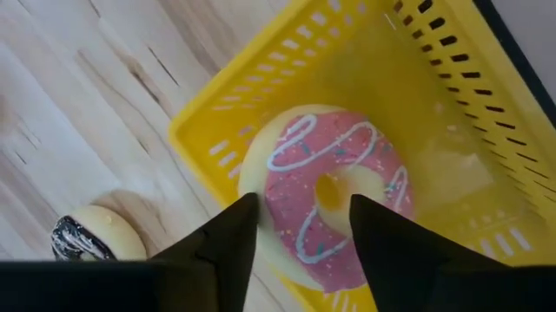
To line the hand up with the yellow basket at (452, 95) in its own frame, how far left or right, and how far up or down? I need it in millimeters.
69 millimeters to the right / 38 millimeters up
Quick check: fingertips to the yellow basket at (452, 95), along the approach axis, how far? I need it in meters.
0.034 meters
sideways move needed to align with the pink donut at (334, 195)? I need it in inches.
0.4 inches to the right
